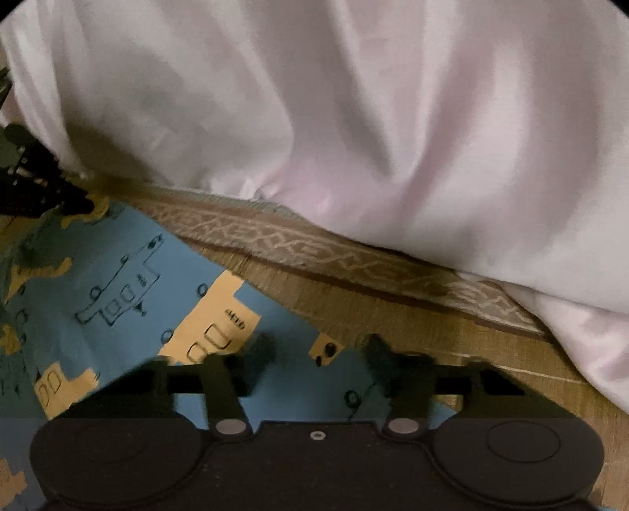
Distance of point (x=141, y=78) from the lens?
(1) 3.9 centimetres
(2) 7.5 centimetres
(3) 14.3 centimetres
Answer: 3
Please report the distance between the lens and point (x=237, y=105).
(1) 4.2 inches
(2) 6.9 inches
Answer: 2
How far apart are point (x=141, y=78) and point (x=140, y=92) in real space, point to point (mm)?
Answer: 14 millimetres.
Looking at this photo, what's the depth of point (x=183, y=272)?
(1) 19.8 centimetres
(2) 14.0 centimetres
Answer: 1
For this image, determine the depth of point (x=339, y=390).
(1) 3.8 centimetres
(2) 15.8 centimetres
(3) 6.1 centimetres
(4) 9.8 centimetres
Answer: 2
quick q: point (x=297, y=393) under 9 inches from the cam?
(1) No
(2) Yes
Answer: 2
